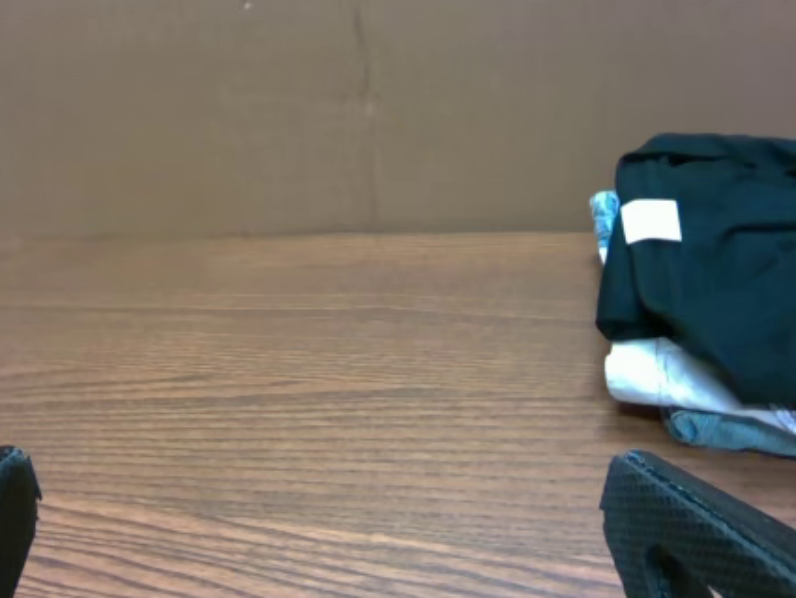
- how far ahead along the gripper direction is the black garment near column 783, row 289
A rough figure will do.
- 19 cm
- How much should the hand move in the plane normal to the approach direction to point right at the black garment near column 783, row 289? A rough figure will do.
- 23 cm to the right, 7 cm down
